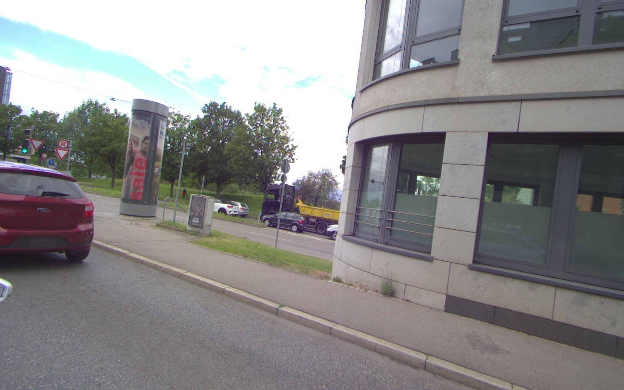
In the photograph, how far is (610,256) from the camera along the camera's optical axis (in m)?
4.27

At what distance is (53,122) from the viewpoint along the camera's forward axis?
48367mm

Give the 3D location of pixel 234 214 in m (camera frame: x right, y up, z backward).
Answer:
(-7.01, -0.87, -28.47)

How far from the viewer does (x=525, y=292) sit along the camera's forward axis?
4.54 m

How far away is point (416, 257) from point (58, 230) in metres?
5.56

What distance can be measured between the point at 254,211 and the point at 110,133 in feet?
65.6

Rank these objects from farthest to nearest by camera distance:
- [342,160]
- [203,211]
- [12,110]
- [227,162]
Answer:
[12,110] → [227,162] → [342,160] → [203,211]

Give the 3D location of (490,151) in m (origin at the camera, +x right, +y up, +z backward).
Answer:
(2.79, 0.79, -5.05)

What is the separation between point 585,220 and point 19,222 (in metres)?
7.79

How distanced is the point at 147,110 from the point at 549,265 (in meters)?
14.5

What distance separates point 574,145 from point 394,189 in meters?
2.68

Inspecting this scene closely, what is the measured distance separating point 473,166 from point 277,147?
2711 centimetres

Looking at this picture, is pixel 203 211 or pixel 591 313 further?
pixel 203 211

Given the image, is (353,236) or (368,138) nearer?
(368,138)

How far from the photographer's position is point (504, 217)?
16.2ft

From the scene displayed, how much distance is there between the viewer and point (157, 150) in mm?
14010

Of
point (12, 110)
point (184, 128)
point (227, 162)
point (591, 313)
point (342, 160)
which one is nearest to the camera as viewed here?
point (591, 313)

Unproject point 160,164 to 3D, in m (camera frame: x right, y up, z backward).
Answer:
(-6.79, 1.68, -14.27)

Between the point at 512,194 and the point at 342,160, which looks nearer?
the point at 512,194

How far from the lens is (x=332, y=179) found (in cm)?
4017

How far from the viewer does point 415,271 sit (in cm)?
534

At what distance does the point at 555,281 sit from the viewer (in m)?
4.36

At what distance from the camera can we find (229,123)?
40837mm
